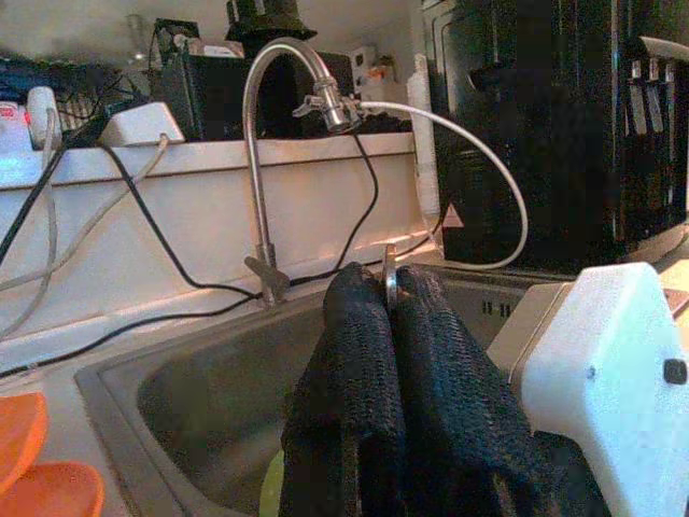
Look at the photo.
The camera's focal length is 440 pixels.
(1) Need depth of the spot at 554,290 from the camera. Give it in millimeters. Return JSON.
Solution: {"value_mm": 108}
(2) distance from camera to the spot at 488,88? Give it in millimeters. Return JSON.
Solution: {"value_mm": 649}
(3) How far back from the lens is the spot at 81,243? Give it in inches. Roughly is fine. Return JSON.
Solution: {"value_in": 21}
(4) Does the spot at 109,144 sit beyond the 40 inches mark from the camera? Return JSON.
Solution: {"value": false}
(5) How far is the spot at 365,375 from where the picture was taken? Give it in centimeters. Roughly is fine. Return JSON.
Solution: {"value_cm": 6}
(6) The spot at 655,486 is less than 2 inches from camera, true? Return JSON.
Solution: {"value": false}
